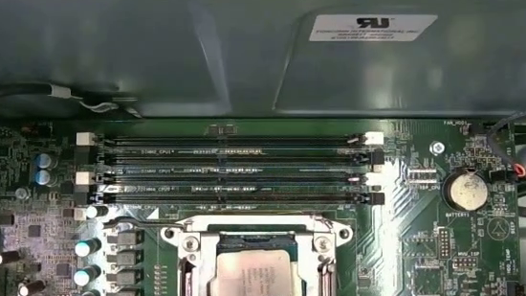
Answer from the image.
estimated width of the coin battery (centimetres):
2.3
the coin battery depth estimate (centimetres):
20.0
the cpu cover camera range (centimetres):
20.0
